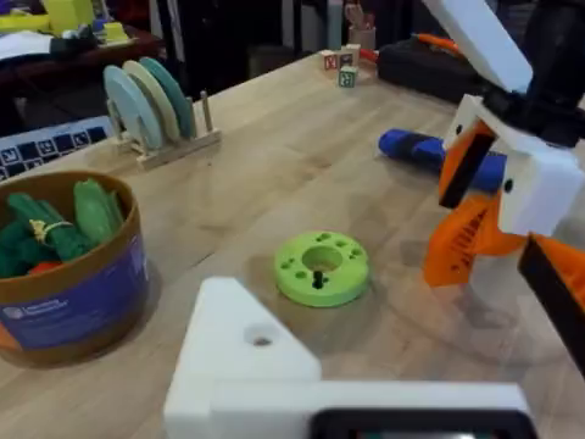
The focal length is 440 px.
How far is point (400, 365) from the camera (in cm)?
34.2
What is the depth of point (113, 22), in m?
1.49
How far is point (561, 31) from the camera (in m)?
0.28
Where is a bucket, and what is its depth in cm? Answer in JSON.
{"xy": [57, 312], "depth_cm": 30.0}
